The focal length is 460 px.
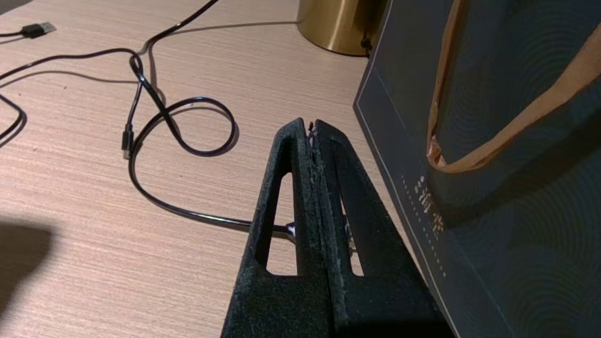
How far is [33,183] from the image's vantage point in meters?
0.33

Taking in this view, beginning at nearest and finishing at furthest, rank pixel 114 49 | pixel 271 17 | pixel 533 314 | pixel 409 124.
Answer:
pixel 533 314 < pixel 409 124 < pixel 114 49 < pixel 271 17

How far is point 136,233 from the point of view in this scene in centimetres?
32.2

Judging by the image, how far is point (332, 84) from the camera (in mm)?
486

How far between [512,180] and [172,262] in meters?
0.22

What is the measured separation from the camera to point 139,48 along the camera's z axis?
18.48 inches

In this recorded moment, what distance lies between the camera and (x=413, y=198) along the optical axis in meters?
0.36

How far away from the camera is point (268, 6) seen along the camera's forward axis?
1.898 ft

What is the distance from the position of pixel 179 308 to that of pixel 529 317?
0.20m

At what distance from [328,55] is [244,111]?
146mm

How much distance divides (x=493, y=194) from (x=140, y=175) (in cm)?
25.3

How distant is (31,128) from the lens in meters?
0.37

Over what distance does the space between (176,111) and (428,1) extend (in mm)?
233

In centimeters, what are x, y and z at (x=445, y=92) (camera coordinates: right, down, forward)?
(9.3, -4.9, 29.9)

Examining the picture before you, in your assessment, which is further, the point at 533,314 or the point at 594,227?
the point at 533,314

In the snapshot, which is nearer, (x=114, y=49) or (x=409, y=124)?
(x=409, y=124)

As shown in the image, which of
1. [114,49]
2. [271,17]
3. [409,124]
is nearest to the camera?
[409,124]

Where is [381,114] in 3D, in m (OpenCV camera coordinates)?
(0.070, -0.048, 0.403)

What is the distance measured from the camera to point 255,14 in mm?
556

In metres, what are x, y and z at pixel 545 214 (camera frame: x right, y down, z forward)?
(0.121, 0.022, 0.234)

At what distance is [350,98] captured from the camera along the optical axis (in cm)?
47.7

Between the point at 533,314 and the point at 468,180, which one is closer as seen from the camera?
the point at 533,314

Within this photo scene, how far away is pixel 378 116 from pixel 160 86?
0.687 ft
